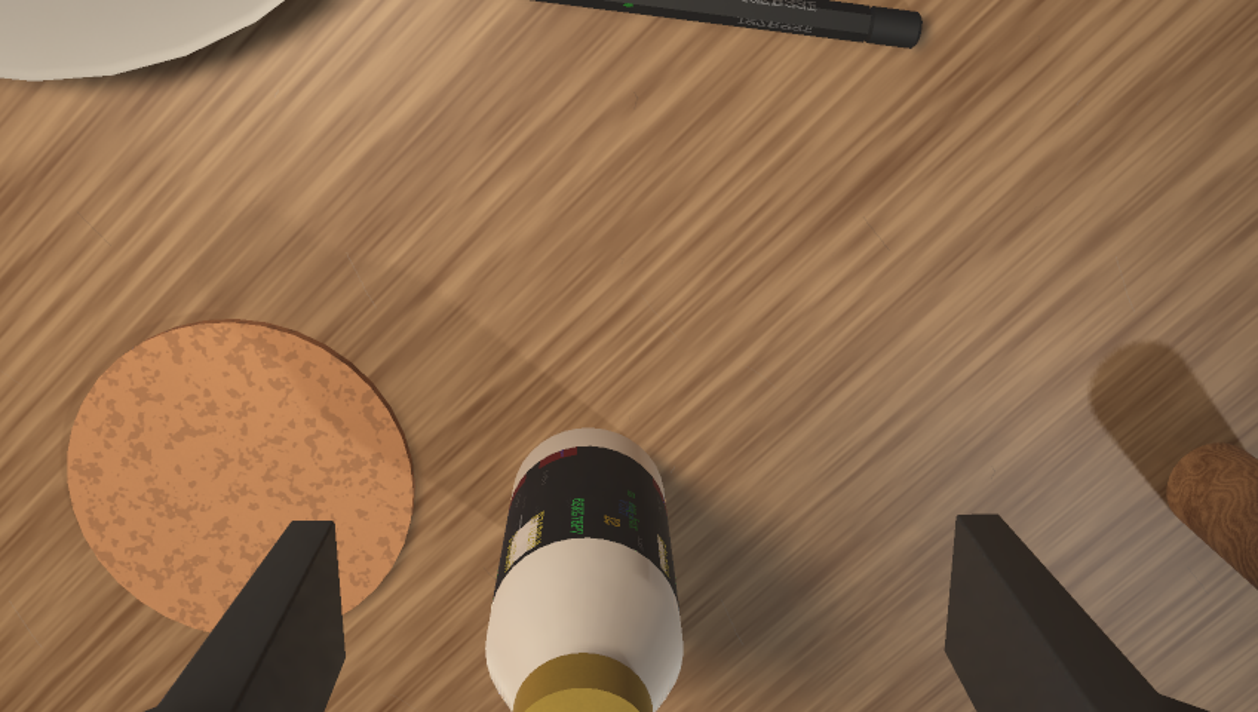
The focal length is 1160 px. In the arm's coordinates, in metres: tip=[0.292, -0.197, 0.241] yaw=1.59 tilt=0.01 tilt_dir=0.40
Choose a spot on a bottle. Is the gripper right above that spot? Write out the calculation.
Bottle: at (586, 582)
Spot straight below the gripper: (620, 250)
Error right in the picture ≈ -0.009 m
Error up in the picture ≈ -0.056 m
Picture right, in the arm's axes = (cos(yaw), sin(yaw)) = (cos(1.59), sin(1.59)) = (-0.019, 1.000)
Picture up, in the arm's axes = (-sin(yaw), cos(yaw)) = (-1.000, -0.019)
Move = error right × picture right + error up × picture up = -0.009 × (-0.019, 1.000) + (-0.056) × (-1.000, -0.019) = (0.056, -0.008) m
New position = tip + move = (0.292, -0.197) + (0.056, -0.008) = (0.348, -0.205) m
Distance to move = √(0.056² + (-0.008)²) = 0.057 m
Lined up (within 0.02 m)? 0.057 ≥ 0.02, so no
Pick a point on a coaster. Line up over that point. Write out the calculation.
Coaster: at (235, 465)
Spot straight below the gripper: (620, 250)
Error right in the picture ≈ -0.115 m
Error up in the picture ≈ -0.063 m
Picture right, in the arm's axes = (cos(yaw), sin(yaw)) = (cos(1.59), sin(1.59)) = (-0.019, 1.000)
Picture up, in the arm's axes = (-sin(yaw), cos(yaw)) = (-1.000, -0.019)
Move = error right × picture right + error up × picture up = -0.115 × (-0.019, 1.000) + (-0.063) × (-1.000, -0.019) = (0.065, -0.114) m
New position = tip + move = (0.292, -0.197) + (0.065, -0.114) = (0.357, -0.311) m
Distance to move = √(0.065² + (-0.114)²) = 0.131 m
Lined up before the move (within 0.02 m)? 0.131 ≥ 0.02, so no
